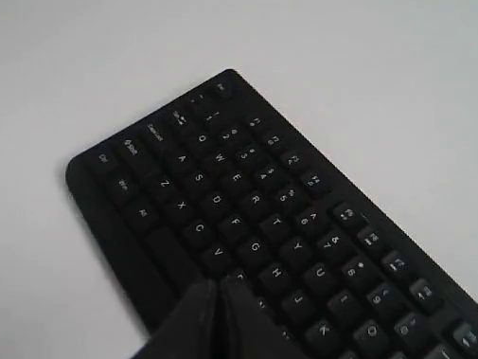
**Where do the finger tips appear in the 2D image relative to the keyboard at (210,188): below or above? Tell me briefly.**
In the 2D image, the finger tips are below the keyboard at (210,188).

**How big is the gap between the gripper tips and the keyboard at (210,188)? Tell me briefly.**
About 7 inches straight-line.

